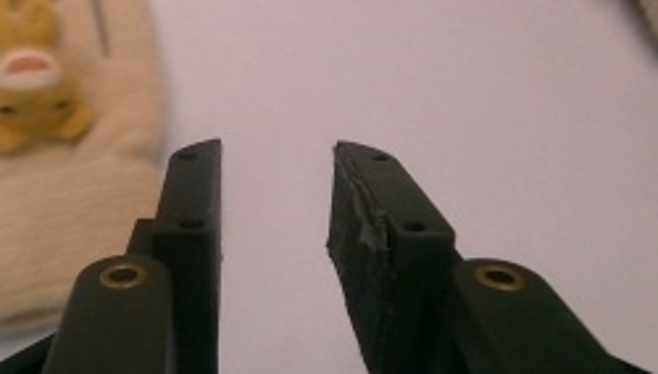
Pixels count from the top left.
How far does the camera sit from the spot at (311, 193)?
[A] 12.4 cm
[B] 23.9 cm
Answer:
B
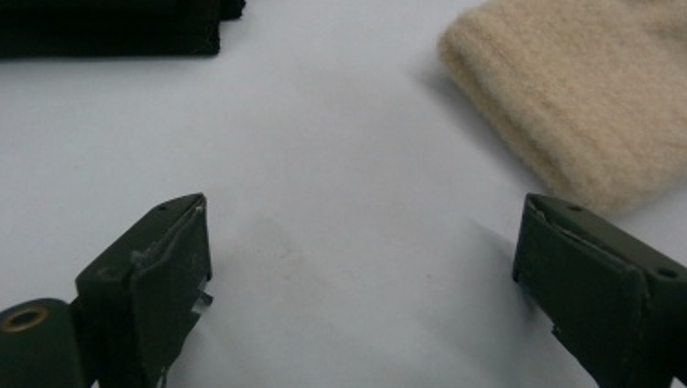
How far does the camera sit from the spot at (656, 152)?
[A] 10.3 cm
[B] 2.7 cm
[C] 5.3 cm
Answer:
A
